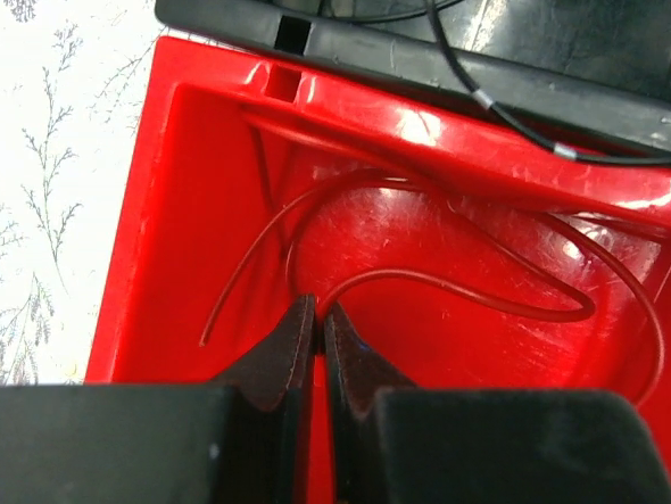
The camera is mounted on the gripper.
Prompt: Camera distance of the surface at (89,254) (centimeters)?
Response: around 20.9 cm

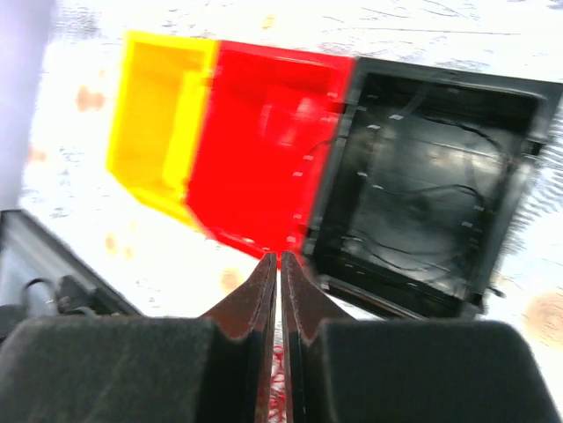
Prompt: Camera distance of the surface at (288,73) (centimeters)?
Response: around 28.2 cm

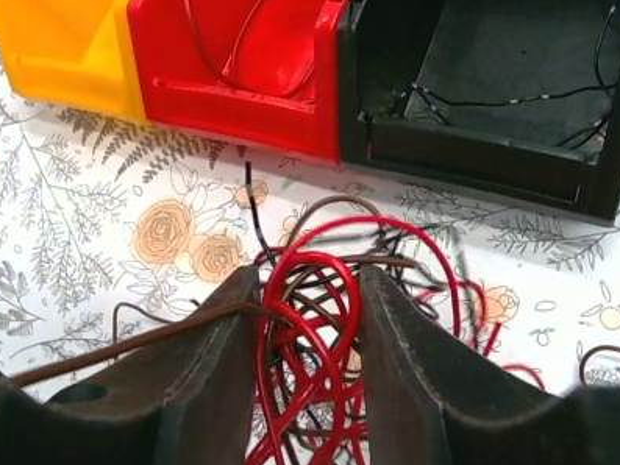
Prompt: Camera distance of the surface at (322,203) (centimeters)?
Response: around 31.5 cm

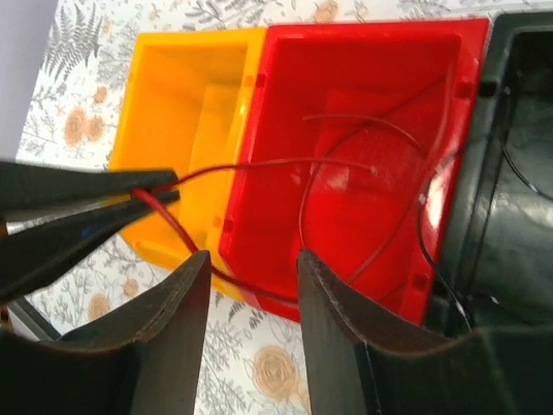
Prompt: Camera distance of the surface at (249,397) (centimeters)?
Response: around 31.6 cm

